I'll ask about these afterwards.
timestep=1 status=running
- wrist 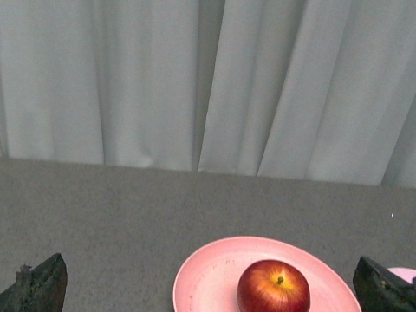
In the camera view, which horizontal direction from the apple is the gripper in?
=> left
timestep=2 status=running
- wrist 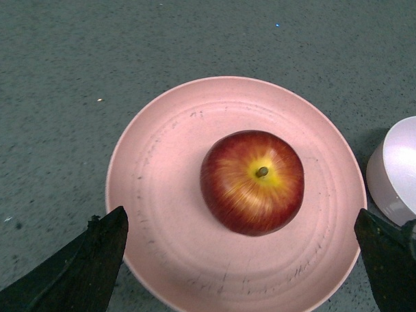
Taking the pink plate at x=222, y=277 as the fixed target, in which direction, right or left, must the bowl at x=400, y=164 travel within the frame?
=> left
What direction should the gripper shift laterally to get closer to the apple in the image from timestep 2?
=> right
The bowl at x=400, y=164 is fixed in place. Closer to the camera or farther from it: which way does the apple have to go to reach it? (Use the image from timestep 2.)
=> farther
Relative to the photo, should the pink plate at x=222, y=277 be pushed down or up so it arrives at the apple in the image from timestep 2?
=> up
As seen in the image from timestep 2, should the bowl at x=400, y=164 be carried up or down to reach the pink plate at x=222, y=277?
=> down
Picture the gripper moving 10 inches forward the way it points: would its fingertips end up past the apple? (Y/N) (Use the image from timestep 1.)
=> Y
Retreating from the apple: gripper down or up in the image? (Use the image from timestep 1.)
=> up
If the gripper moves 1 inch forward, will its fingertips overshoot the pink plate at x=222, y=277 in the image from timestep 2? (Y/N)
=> N
